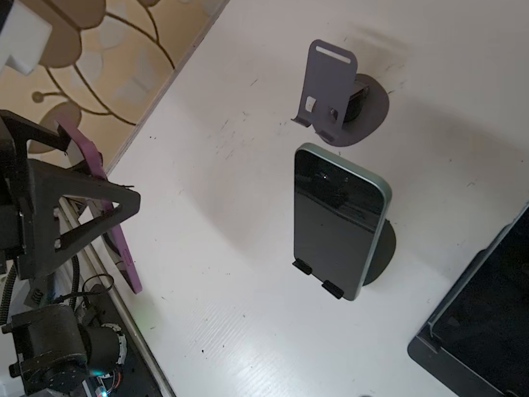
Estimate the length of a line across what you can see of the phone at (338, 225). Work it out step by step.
Real span ≈ 7.2 cm
Edge pixels: (294, 211), (380, 238)
Span in pixels = √((380 − 294)² + (238 − 211)²) = 90 px
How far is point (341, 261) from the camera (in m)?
0.274
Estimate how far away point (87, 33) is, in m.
0.498
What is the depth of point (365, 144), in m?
0.367
